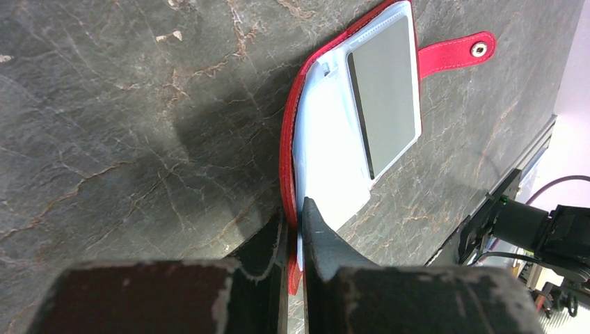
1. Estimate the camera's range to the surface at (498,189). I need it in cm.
46.1 centimetres
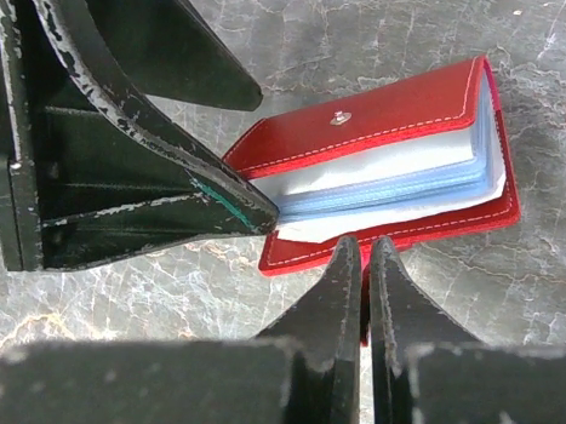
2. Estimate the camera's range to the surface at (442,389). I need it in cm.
3.1 centimetres
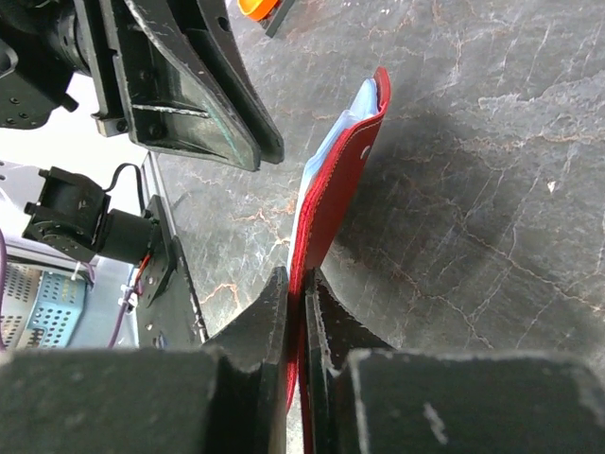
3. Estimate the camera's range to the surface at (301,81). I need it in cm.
35.4 centimetres
